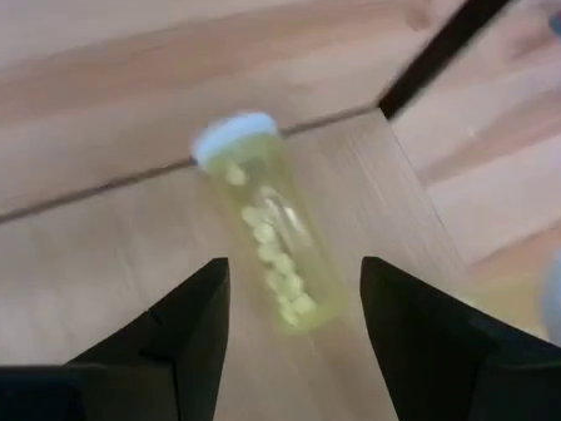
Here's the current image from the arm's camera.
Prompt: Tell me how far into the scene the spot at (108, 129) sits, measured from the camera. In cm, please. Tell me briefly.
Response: Maybe 17.5 centimeters.

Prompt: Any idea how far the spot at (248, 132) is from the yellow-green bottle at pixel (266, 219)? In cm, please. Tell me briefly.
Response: Best guess: 2.7 centimeters.

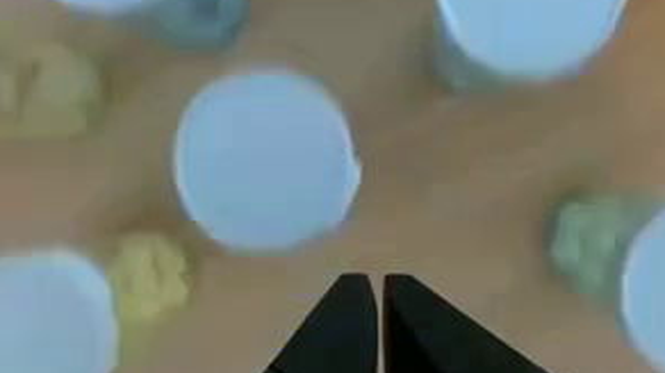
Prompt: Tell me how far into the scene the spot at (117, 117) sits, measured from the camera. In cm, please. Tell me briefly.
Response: Maybe 17.2 centimeters.

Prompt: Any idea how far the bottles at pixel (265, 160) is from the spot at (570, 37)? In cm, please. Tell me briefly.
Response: Best guess: 4.6 centimeters.

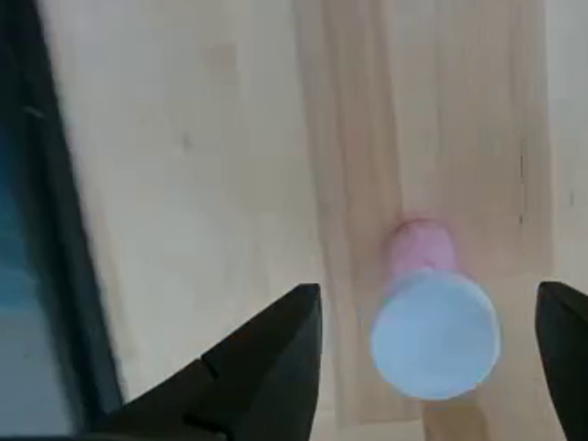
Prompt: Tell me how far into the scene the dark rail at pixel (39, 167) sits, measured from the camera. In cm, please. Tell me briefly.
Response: Maybe 18.9 centimeters.

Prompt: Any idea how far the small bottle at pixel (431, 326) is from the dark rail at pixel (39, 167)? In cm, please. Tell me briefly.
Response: Best guess: 13.3 centimeters.

